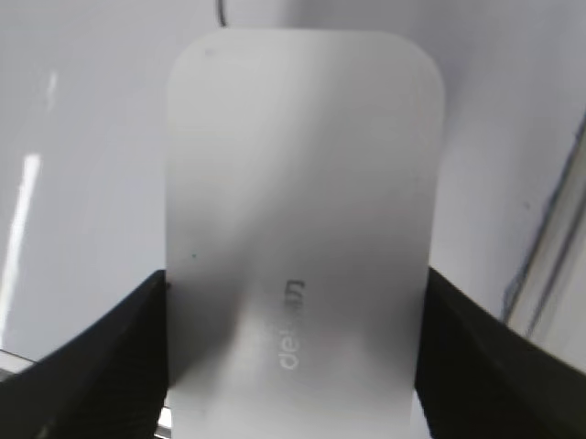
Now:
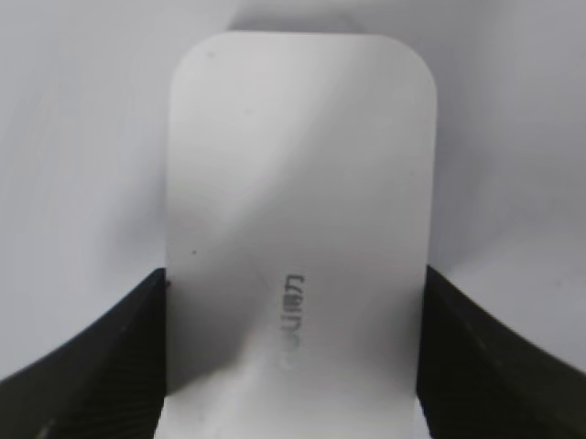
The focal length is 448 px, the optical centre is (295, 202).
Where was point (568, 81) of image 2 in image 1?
out of view
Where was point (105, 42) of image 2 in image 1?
out of view
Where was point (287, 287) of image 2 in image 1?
moved
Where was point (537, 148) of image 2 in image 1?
out of view
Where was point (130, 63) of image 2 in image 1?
out of view
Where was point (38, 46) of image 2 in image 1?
out of view
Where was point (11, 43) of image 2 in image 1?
out of view
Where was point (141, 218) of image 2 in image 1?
out of view
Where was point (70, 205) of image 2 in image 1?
out of view
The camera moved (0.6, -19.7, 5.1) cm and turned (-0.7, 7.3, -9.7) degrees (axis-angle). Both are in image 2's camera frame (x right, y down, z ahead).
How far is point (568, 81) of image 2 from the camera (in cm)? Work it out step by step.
In image 1: out of view, so can't triangulate
Depth: about 13.7 cm
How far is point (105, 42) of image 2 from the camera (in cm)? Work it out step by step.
In image 1: out of view, so can't triangulate
Depth: about 13.5 cm
